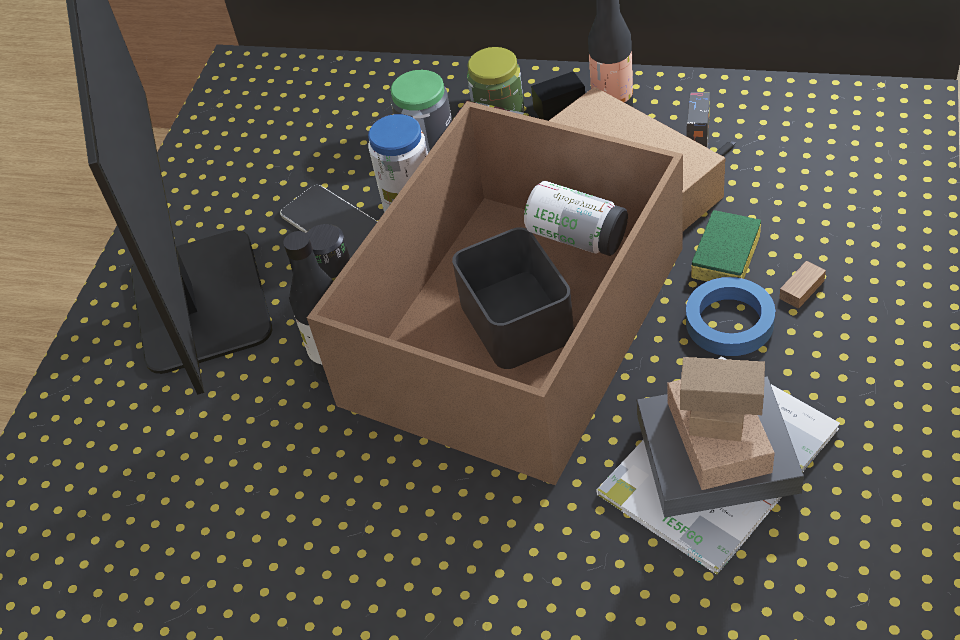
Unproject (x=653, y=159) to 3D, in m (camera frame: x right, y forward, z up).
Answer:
(0.215, 1.567, 0.199)

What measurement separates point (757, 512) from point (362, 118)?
0.887 metres

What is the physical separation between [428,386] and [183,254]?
1.695 feet

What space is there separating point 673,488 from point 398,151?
22.73 inches

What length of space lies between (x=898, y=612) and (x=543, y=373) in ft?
1.629

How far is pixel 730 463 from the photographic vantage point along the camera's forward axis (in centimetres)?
135.3

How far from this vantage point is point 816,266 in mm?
1606

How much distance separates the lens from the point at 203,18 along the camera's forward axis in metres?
2.743

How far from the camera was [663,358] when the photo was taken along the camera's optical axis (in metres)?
1.564

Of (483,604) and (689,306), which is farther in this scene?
(689,306)

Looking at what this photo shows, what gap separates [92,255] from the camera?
9.137 feet

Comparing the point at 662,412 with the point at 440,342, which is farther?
the point at 440,342

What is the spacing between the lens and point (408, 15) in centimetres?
207.1

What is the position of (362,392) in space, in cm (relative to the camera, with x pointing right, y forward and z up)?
(-14.1, 151.6, -8.7)

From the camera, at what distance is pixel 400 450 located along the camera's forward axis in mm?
1520

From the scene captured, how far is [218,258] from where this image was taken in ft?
5.754

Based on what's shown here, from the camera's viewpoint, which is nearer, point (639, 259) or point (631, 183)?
point (639, 259)

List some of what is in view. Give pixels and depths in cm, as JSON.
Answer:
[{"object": "block", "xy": [556, 95], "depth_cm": 184.2}, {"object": "jar", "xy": [575, 218], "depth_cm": 155.0}]
